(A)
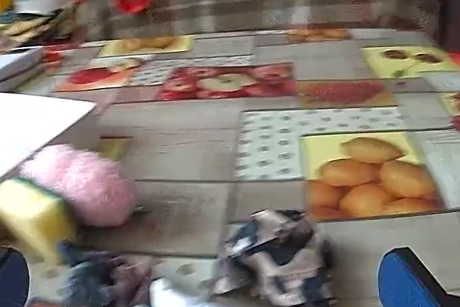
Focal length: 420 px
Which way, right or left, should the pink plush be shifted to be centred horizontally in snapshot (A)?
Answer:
Right.
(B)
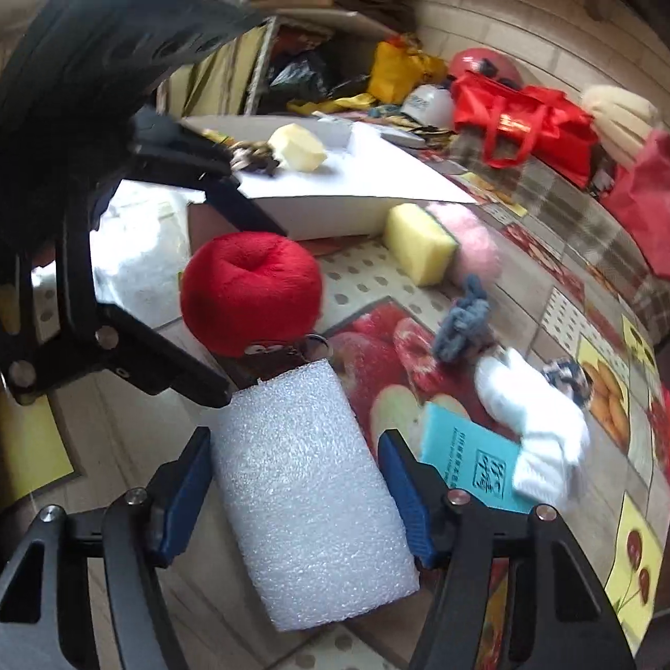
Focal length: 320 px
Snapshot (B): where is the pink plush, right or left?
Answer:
Right.
